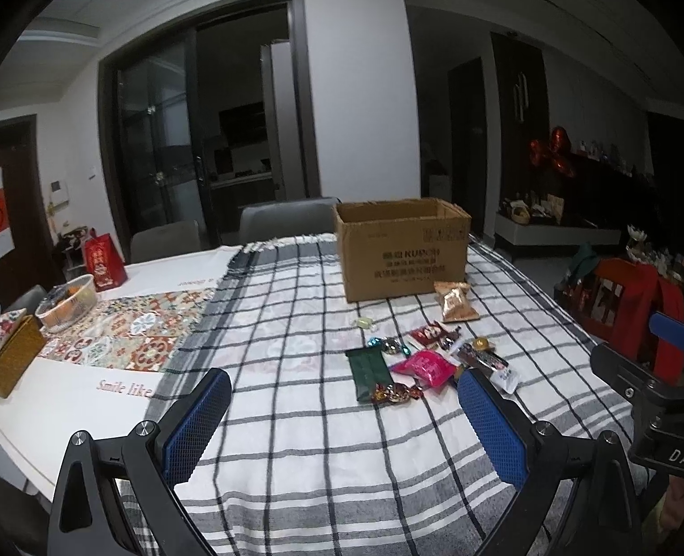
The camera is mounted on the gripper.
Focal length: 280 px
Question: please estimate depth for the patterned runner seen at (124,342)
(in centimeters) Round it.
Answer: 43 centimeters

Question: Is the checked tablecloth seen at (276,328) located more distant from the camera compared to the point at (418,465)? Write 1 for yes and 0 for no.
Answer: 1

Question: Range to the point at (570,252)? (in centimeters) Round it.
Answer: 219 centimeters

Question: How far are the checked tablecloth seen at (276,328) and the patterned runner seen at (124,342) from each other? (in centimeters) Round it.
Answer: 35 centimeters

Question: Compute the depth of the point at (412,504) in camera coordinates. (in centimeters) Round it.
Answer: 18 centimeters

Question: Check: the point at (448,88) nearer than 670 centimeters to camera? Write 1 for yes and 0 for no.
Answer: 1

